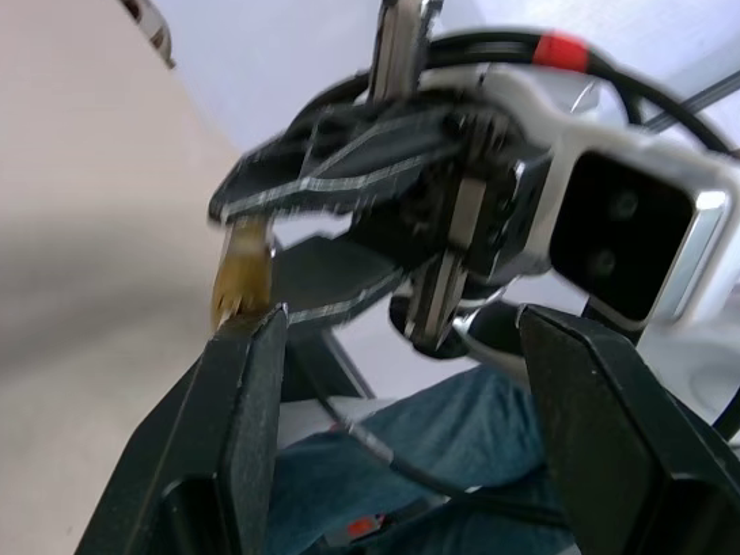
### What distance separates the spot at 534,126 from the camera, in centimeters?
The depth is 15 centimeters.

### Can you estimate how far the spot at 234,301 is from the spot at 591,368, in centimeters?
About 6 centimeters.

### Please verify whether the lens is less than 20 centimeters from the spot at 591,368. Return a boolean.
True

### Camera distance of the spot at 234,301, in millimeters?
That's 99 millimeters.

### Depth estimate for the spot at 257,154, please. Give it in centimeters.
11 centimeters.

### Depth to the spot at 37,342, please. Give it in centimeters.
Depth: 23 centimeters.

